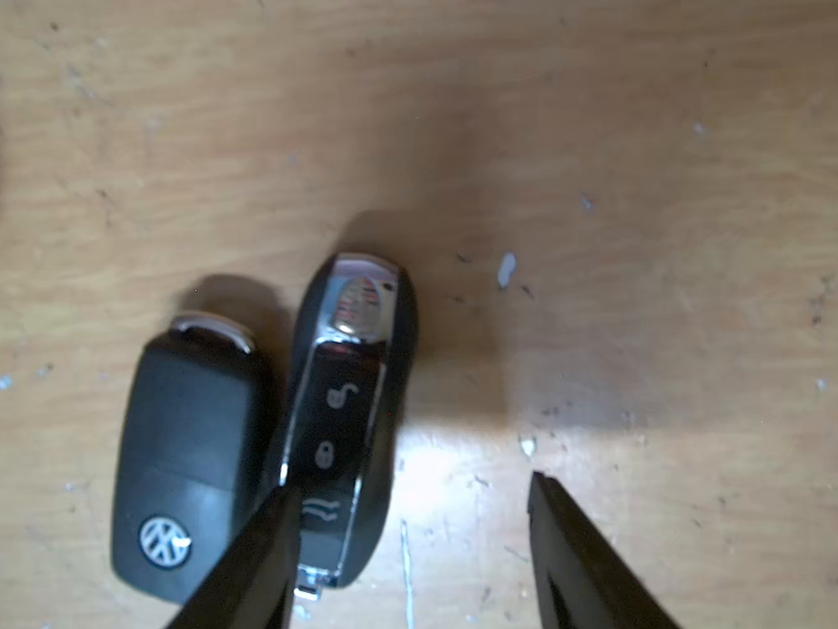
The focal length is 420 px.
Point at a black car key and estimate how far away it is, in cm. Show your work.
Location: (201, 405)
Edge pixels: (166, 598), (220, 316)
Size in pixels = √((220 − 166)² + (598 − 316)²) = 287 px
Physical size ≈ 6.6 cm
Distance from the camera = focal length × physical size ÷ size in pixels = 420 × 6.6 ÷ 287 = 9.7 cm
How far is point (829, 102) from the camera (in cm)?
9.8
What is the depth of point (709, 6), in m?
0.096
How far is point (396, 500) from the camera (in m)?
0.116
